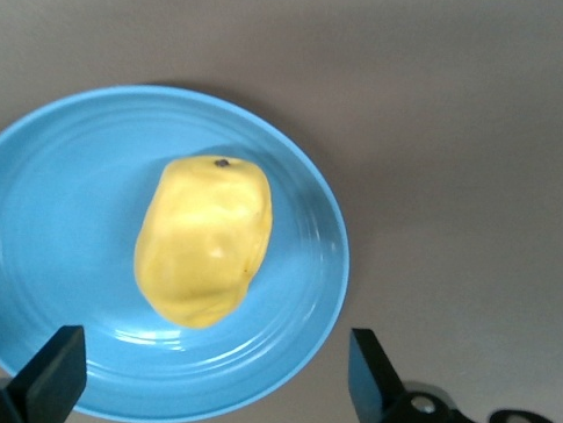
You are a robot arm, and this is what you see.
The real-world length of the yellow-orange potato comes to approximately 8.5 cm.
To grasp the yellow-orange potato, the gripper must open about 5.9 cm.
Comparing how far the yellow-orange potato and the ringed light-blue plate are from the camera, the nearer is the yellow-orange potato.
A string stretched from the ringed light-blue plate at (17, 243) to the yellow-orange potato at (203, 241) would measure 10.7 cm.
